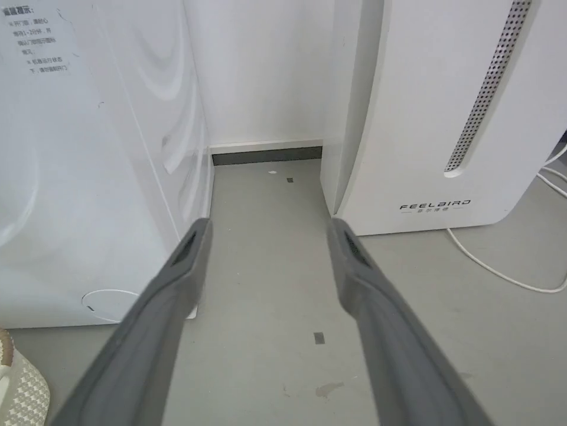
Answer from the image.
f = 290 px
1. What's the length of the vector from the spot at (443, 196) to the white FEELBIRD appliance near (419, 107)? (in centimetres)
22.2 cm
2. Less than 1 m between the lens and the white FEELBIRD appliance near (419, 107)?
Yes
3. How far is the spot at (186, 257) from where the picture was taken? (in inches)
3.5 in
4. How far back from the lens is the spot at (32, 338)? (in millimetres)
492 mm
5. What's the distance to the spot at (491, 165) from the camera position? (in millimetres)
534 mm
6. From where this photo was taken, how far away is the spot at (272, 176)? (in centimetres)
86.2 cm
